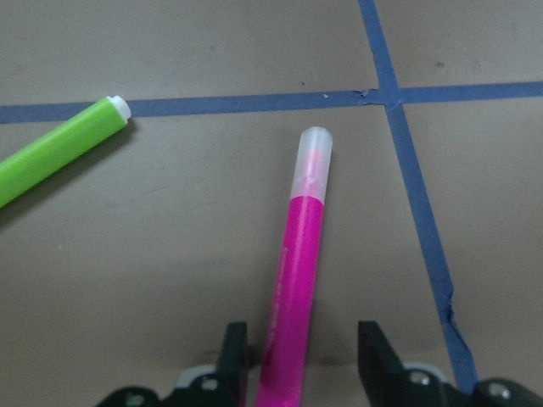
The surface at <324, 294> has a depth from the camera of 6.6 inches.
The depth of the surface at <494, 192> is 7.5 inches.
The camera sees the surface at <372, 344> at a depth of 5.4 inches.
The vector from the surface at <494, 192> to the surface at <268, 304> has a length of 4.8 inches.
